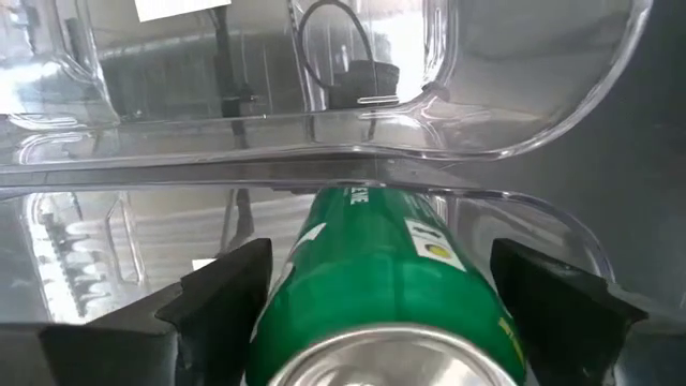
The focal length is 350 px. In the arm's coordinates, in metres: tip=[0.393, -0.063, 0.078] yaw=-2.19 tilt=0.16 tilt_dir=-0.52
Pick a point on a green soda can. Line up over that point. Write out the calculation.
Green soda can: at (386, 300)
Going straight down, the gripper lands at: (382, 252)
Offset right in the picture ≈ -0.002 m
Offset up in the picture ≈ 0.007 m (measured in the arm's xy plane; from this camera angle, the point appears below the landing spot)
Picture right, in the arm's axes = (cos(yaw), sin(yaw)) = (cos(-2.19), sin(-2.19)) = (-0.580, -0.814)
Picture up, in the arm's axes = (-sin(yaw), cos(yaw)) = (0.814, -0.580)
Move = offset right × picture right + offset up × picture up = -0.002 × (-0.580, -0.814) + 0.007 × (0.814, -0.580) = (0.007, -0.002) m
Goal = tip + move = (0.393, -0.063) + (0.007, -0.002) = (0.400, -0.065) m
Length of the move = √(0.007² + (-0.002)²) = 0.007 m
Lined up before moving (within 0.02 m)? 0.007 < 0.02, so yes
